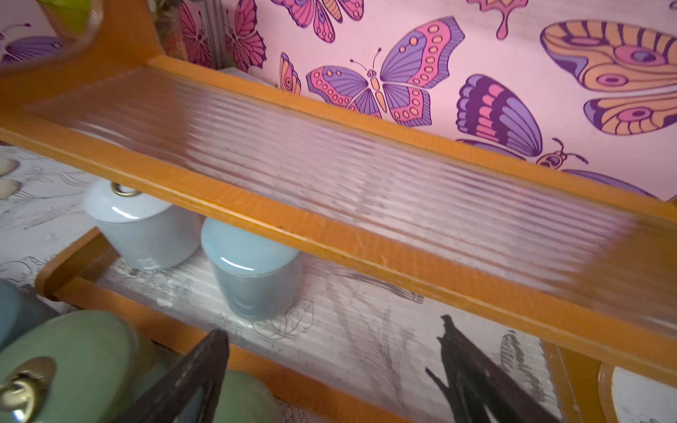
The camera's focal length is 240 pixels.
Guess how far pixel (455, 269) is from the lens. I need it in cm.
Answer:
12.3 cm.
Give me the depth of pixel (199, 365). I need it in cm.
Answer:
7.6 cm.
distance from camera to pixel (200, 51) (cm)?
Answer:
65.0 cm.
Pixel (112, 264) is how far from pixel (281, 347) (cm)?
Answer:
20.1 cm.
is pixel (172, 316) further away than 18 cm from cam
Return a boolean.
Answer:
True
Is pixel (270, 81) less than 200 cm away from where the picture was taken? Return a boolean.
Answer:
True
